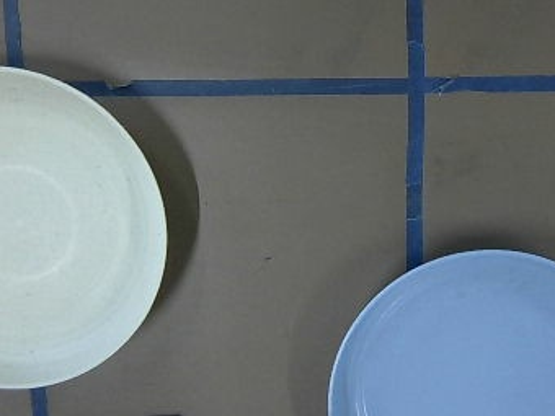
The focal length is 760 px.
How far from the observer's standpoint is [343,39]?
45.8 centimetres

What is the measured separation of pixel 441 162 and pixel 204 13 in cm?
17.3

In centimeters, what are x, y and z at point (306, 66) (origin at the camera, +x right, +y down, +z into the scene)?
(1.7, -8.7, 46.4)

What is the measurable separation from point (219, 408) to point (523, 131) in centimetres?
26.9

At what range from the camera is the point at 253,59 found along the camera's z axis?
0.467 meters

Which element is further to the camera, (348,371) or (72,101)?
(348,371)

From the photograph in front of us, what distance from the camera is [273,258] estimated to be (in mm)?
494

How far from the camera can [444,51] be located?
0.453m

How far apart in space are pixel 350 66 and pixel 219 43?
8.1 centimetres

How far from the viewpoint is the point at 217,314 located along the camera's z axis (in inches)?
19.92

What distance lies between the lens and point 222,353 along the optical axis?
1.680ft

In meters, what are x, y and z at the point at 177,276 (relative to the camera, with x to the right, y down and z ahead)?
(-0.064, 0.044, 0.503)

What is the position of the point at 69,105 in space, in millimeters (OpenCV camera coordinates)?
(-123, -62, 464)

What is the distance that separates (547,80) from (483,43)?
0.151ft

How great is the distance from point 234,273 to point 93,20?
0.591 ft

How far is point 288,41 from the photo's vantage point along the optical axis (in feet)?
1.515

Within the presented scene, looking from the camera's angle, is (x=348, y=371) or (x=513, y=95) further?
(x=348, y=371)

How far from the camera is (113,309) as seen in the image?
1.634ft

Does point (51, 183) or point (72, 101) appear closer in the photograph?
point (72, 101)

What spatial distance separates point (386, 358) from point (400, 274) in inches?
2.17

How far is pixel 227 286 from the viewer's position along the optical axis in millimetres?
501
